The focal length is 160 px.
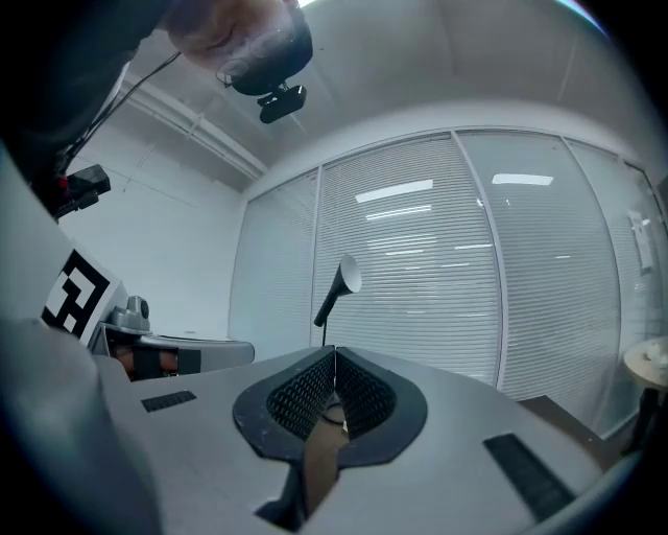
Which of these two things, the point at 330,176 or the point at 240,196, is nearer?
the point at 330,176

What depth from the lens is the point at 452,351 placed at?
589 mm

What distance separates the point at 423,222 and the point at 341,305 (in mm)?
654

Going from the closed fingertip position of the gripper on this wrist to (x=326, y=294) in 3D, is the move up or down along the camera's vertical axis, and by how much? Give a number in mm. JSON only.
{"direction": "down", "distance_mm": 100}

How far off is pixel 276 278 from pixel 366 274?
72.1cm

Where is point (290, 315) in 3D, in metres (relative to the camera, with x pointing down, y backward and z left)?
(0.320, -1.066, 0.307)

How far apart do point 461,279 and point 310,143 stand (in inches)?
69.50

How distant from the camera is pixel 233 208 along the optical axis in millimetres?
1671

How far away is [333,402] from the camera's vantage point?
0.554 metres

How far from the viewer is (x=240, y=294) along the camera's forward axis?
4.590ft

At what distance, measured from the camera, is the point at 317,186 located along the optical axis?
1.168 m

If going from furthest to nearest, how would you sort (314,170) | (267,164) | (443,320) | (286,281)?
(267,164) → (314,170) → (286,281) → (443,320)

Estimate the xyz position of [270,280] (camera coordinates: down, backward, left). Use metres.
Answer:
(0.089, -1.225, 0.513)

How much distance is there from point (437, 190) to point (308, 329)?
3.794ft

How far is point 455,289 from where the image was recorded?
2.106ft

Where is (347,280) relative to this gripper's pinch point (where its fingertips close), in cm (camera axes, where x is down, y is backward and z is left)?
(-1.5, -43.9, -5.1)

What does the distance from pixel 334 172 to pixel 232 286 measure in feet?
4.871

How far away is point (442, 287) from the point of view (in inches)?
26.60

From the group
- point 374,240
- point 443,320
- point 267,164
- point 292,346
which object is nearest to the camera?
point 443,320

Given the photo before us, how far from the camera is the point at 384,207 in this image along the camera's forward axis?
897 millimetres

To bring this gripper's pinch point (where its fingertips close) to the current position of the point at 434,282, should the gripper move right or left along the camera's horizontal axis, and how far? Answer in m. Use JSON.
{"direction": "right", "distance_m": 0.497}

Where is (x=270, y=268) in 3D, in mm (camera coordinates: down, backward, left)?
(-12, -1254, 525)

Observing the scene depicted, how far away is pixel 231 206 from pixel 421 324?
2.192 m

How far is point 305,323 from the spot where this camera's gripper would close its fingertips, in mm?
957

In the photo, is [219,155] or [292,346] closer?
[292,346]

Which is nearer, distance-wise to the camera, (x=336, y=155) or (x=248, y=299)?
(x=336, y=155)

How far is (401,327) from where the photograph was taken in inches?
28.68
